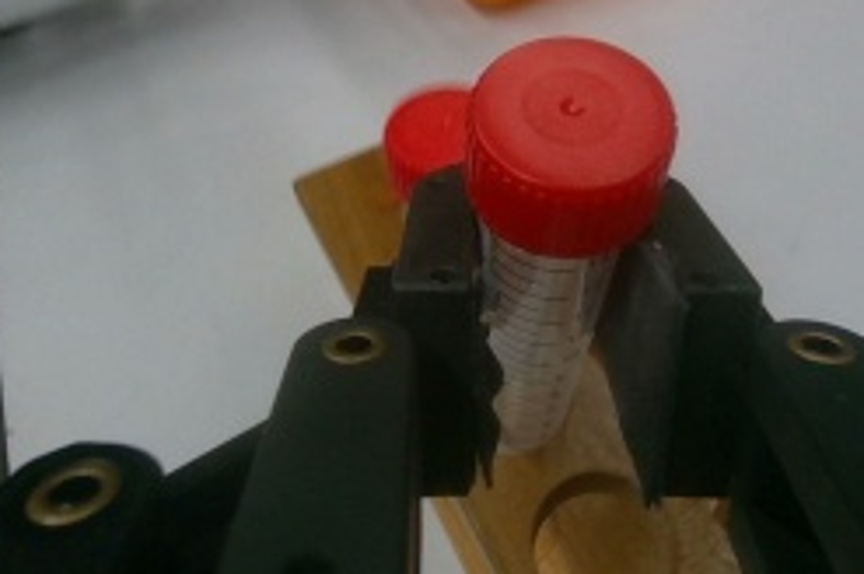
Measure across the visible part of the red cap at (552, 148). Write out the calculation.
True span ≈ 2.0 cm
Endpoints: (470, 148), (673, 148)
Span in the image = 673 - 470 = 203 px
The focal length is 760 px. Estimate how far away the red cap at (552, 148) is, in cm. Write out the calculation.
Distance = focal length * true span / span in the image = 760 * 2.0 / 203 = 7.5 cm
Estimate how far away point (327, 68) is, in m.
0.351
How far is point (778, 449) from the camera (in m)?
0.065
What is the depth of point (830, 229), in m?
0.260
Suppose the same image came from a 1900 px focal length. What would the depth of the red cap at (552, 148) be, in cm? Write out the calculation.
Distance = focal length * true span / span in the image = 1900 * 2.0 / 203 = 18.7 cm
